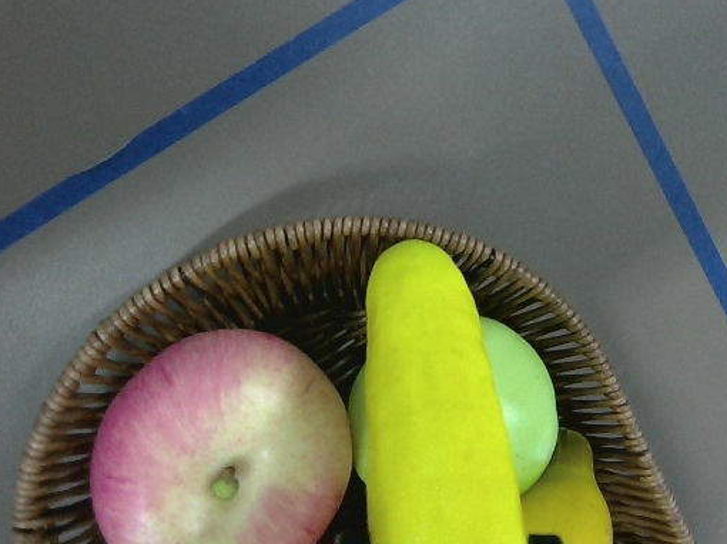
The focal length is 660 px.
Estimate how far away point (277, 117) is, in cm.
26.1
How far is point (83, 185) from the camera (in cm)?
25.4
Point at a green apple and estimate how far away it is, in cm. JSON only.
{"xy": [532, 398], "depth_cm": 22.3}
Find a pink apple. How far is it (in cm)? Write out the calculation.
Position in the image: (221, 443)
Opposite edges: (94, 442), (349, 442)
Apparent size = 349 - 94 = 255 px
True size ≈ 7.9 cm
Distance = focal length * true size / apparent size = 660 * 7.9 / 255 = 20.4 cm
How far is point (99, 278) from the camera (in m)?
0.260
